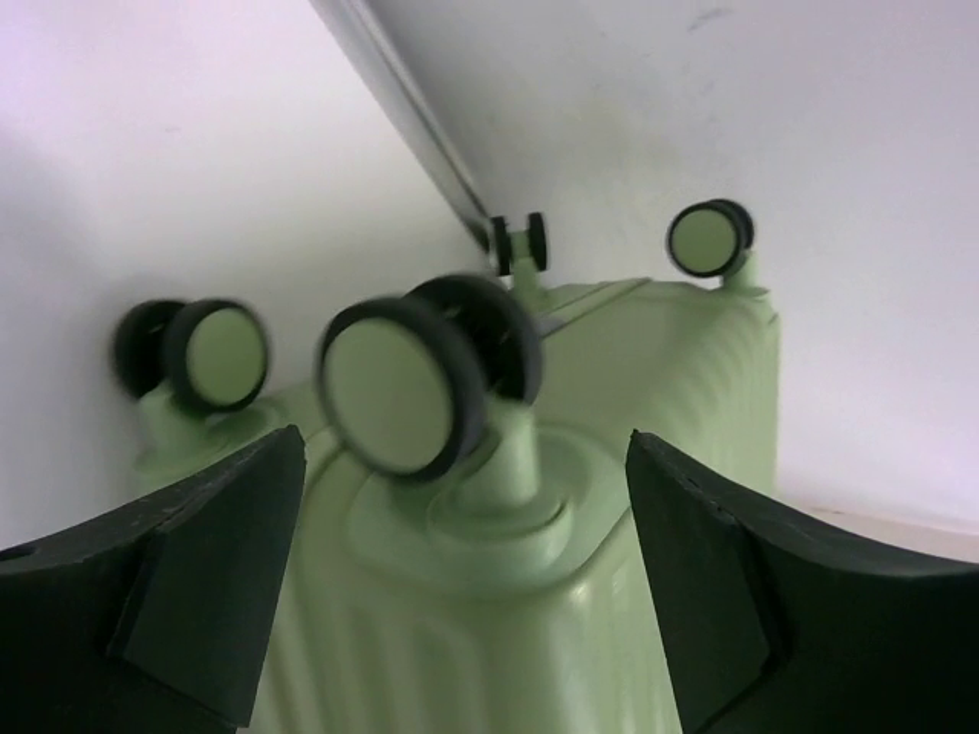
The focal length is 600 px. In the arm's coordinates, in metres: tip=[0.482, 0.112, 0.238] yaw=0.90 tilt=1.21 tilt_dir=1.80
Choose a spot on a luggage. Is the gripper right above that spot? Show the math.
Luggage: at (467, 589)
Spot straight below the gripper: (52, 401)
Gap right in the image ≈ 0.016 m
Gap up in the image ≈ -0.046 m
Image right, in the arm's axes = (cos(yaw), sin(yaw)) = (cos(0.90), sin(0.90)) = (0.622, 0.783)
Image up, in the arm's axes = (-sin(yaw), cos(yaw)) = (-0.783, 0.622)
Move = gap right * image right + gap up * image up = 0.016 * (0.622, 0.783) + (-0.046) * (-0.783, 0.622) = (0.046, -0.016) m
Goal = tip + move = (0.482, 0.112) + (0.046, -0.016) = (0.528, 0.096) m
Distance to move = sqrt(0.046^2 + (-0.016)^2) = 0.049 m
Lined up (within 0.02 m)? 0.049 >= 0.02, so no
